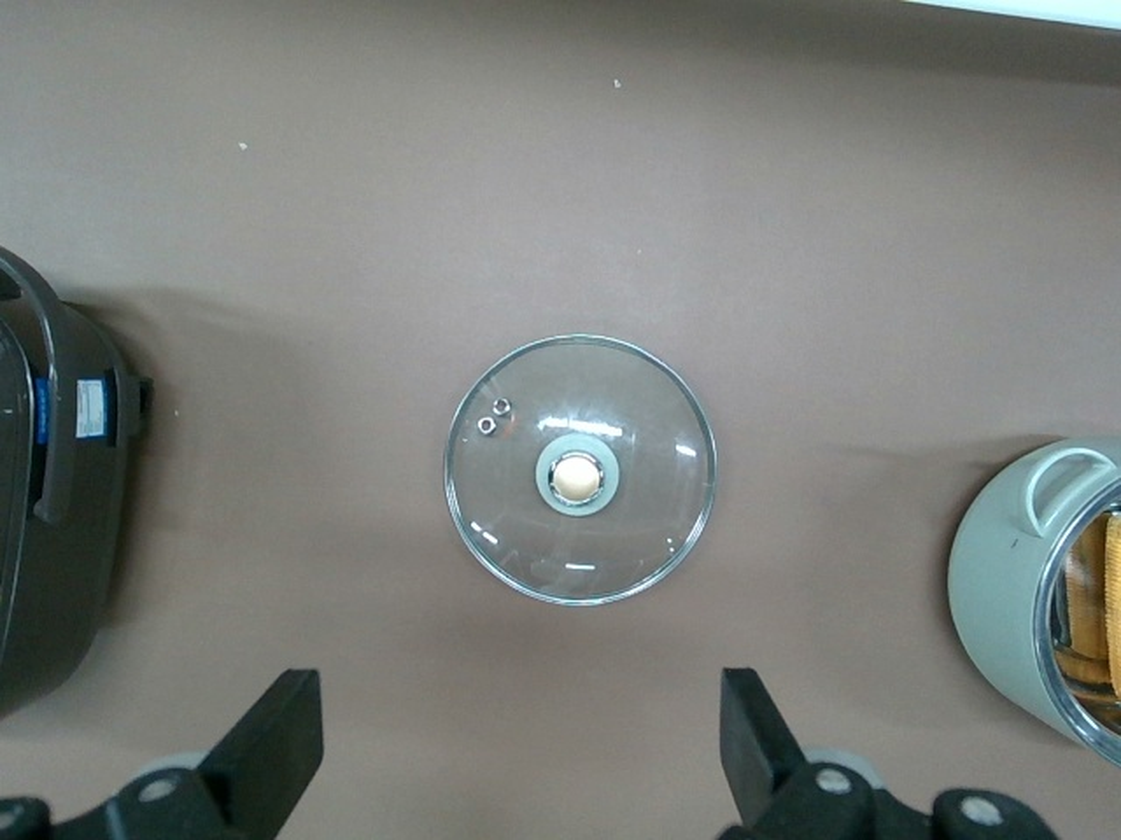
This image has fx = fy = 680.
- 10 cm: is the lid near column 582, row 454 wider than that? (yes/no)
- Yes
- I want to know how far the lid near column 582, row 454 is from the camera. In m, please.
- 0.592 m
